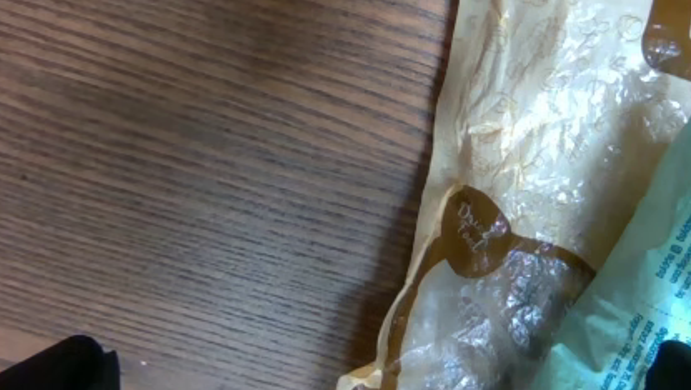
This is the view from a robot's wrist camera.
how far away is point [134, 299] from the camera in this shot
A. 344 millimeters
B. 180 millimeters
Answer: B. 180 millimeters
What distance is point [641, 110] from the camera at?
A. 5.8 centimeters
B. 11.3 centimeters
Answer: B. 11.3 centimeters
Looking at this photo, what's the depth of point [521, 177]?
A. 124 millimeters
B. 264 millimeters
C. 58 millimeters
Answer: A. 124 millimeters
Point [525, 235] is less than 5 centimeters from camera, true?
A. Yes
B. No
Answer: B. No
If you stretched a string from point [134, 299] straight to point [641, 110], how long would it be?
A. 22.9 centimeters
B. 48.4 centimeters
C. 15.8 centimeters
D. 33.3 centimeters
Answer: C. 15.8 centimeters
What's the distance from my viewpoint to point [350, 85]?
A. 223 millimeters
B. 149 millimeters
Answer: B. 149 millimeters
